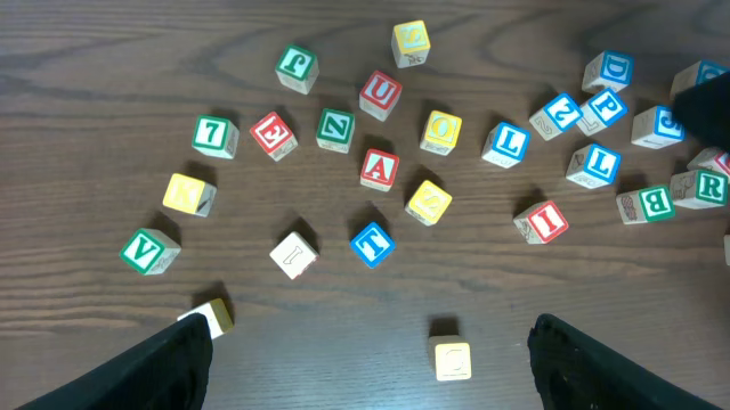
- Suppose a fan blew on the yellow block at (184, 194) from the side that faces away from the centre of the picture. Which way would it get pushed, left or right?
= right
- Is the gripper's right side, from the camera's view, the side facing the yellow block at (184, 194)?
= no
